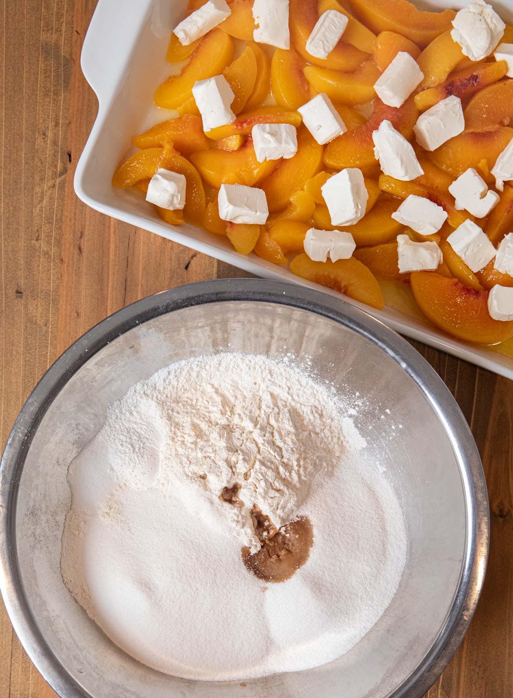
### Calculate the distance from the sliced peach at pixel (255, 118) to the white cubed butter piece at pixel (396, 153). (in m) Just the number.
0.086

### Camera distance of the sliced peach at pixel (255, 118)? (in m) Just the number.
0.466

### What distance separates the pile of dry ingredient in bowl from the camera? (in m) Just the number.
0.434

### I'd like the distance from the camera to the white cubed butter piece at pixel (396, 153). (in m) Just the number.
0.451

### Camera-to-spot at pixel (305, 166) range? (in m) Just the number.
0.466

